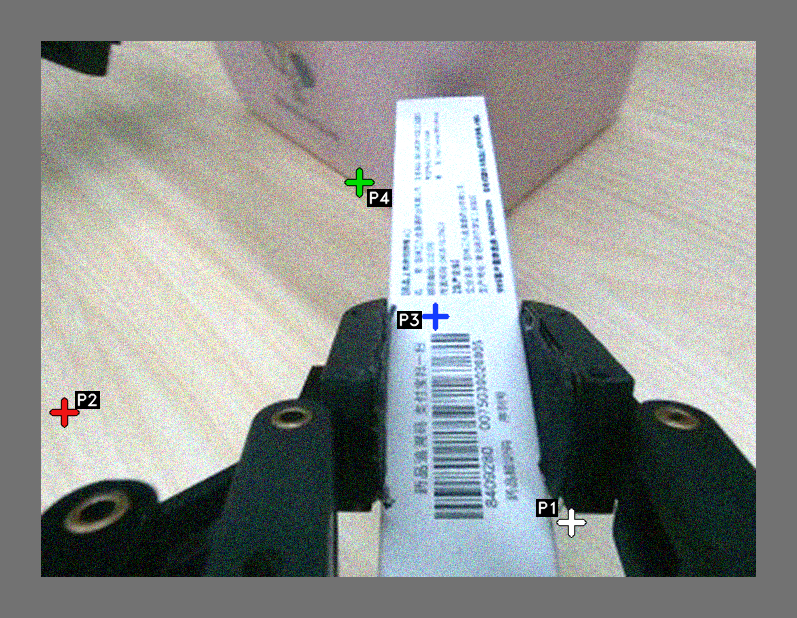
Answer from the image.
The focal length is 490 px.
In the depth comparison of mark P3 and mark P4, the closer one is mark P3.
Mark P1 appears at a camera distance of 6.6 inches.
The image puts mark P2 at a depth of 8.5 inches.
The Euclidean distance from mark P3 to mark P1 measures 4.6 inches.
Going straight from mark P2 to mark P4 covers 6.9 inches.
